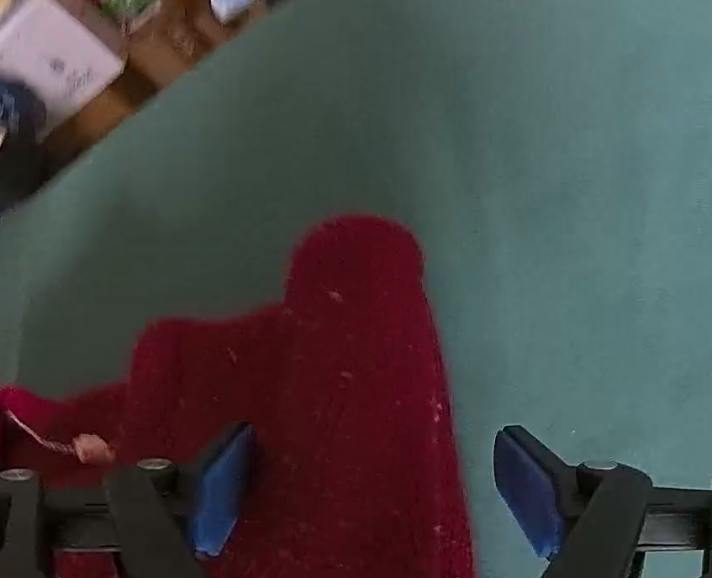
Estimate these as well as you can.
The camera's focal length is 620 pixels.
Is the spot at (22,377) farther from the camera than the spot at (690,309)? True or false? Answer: True.
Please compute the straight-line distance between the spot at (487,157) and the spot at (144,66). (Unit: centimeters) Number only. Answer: 179.4
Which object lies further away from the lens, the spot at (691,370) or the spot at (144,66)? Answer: spot at (144,66)
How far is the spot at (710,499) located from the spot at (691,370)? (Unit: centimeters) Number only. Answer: 10.4
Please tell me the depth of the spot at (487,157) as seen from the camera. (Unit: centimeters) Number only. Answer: 25.2
